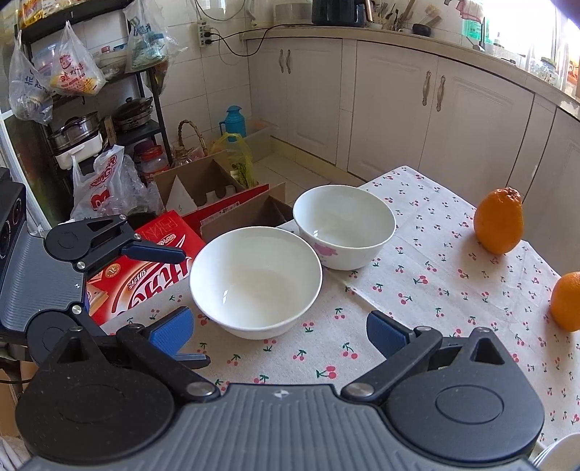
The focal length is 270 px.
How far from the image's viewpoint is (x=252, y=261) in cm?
26.6

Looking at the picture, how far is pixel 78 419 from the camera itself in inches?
1.35

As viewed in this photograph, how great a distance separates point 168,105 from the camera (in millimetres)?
1349

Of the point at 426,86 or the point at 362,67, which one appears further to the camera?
the point at 362,67

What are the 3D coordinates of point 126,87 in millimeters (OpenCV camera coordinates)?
(-848, -888, 1113)

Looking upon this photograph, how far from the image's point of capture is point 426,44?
24.85 inches

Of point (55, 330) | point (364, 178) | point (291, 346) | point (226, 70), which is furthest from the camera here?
point (226, 70)

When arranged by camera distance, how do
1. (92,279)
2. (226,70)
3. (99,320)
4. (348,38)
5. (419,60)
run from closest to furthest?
(99,320)
(92,279)
(419,60)
(348,38)
(226,70)

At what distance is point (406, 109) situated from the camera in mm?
890

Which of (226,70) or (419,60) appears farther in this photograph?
(226,70)

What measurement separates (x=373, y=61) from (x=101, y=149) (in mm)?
1235

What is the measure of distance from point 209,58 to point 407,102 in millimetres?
1176

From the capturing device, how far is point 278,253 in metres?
0.260

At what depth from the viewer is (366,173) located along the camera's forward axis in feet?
4.075

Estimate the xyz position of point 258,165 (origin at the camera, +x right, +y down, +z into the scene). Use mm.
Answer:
(-138, -522, 1632)

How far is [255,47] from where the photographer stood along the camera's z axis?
1.321 m

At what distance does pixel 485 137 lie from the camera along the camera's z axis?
0.681 meters

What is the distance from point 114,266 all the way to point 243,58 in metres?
1.564

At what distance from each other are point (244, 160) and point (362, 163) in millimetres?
569

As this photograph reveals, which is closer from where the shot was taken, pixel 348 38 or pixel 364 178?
pixel 348 38

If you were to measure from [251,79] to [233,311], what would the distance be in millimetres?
1755

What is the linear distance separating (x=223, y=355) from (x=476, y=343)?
8.08 inches

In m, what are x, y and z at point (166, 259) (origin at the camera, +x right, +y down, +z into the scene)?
(-0.103, 0.010, 0.229)
